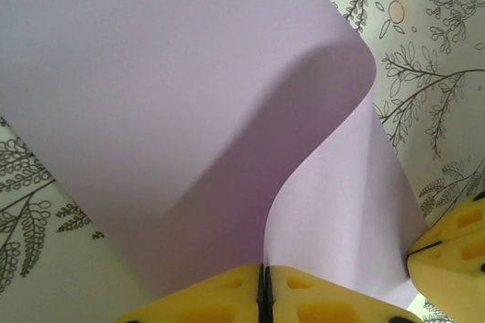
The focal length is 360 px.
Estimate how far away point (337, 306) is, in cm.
7.0
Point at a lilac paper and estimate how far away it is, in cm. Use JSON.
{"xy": [170, 85], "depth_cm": 9.6}
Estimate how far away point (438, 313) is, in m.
0.160
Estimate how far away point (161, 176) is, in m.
0.095
